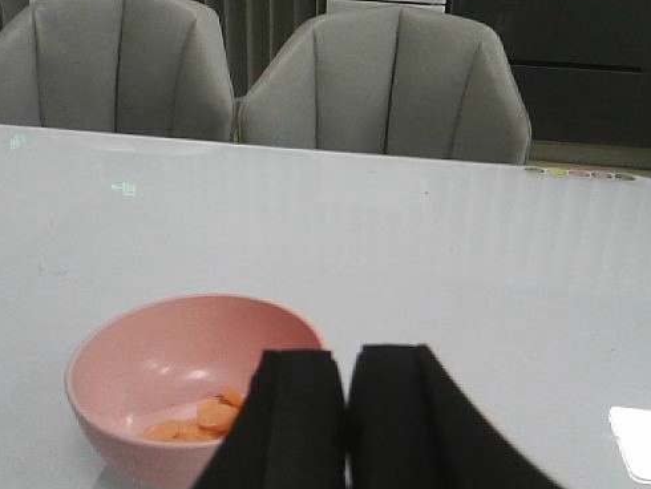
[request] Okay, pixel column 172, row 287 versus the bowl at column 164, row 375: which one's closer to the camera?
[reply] bowl at column 164, row 375
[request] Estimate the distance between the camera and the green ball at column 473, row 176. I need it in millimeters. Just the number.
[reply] can't see any green ball
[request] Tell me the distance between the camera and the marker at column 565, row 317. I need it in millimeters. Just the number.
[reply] not visible
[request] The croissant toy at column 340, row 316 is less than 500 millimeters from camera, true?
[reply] no croissant toy in this image
